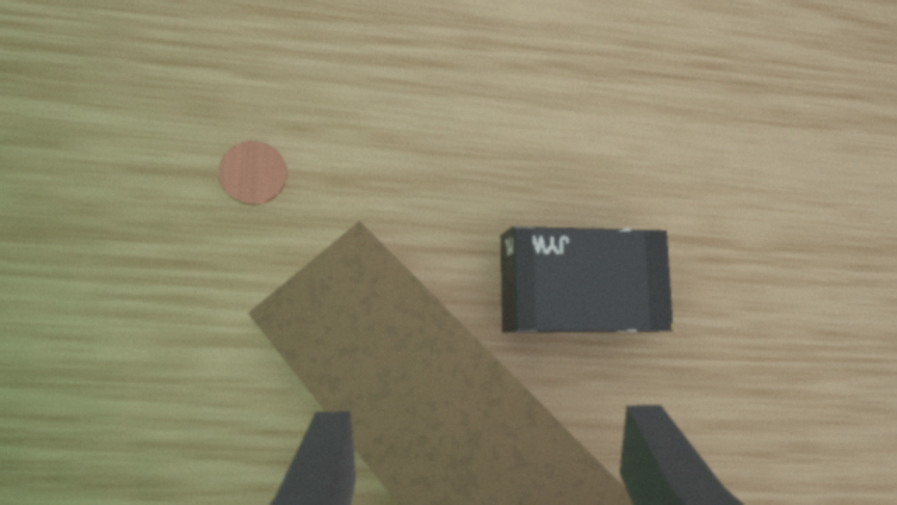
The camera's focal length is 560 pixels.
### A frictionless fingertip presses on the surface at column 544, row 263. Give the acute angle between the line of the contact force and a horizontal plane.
approximately 90 degrees

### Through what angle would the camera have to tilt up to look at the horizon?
approximately 78 degrees

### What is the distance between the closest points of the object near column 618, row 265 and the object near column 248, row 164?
approximately 7.9 cm

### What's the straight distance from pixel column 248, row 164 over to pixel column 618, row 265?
approximately 13.3 cm

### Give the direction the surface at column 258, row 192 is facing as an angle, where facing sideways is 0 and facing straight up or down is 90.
approximately 90 degrees

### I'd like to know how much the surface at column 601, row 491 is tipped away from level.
approximately 22 degrees

